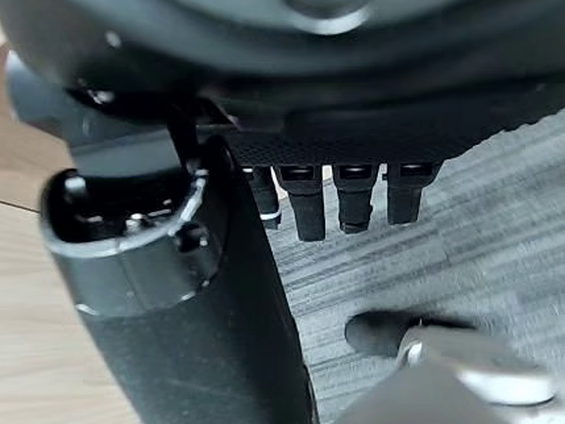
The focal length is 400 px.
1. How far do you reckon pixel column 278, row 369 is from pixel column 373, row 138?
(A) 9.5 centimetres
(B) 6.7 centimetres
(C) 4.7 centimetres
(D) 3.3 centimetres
C
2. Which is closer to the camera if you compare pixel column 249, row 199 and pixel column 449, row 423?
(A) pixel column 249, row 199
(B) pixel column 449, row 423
A
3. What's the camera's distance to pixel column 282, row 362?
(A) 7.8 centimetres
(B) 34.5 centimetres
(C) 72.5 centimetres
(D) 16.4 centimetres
A
